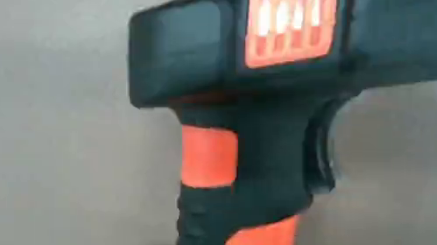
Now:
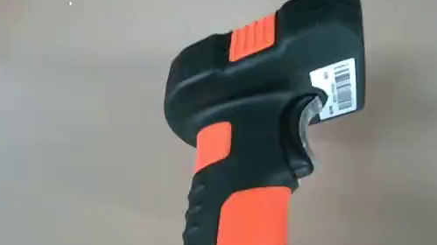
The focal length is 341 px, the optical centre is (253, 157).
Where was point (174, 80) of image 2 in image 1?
moved
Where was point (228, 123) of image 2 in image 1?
moved
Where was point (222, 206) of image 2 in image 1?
moved
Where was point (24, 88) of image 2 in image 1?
out of view
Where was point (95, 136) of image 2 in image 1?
out of view
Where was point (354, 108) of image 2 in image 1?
moved
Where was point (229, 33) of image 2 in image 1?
moved
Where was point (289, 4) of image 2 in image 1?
moved
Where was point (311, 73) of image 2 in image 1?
moved
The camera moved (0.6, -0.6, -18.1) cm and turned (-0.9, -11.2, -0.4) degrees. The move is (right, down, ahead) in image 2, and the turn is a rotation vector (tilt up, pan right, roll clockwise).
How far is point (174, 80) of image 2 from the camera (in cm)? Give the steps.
In image 1: it moved, so can't triangulate
Estimated depth ≈ 14.9 cm
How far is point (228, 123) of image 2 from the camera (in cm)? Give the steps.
In image 1: it moved, so can't triangulate
Estimated depth ≈ 14.0 cm
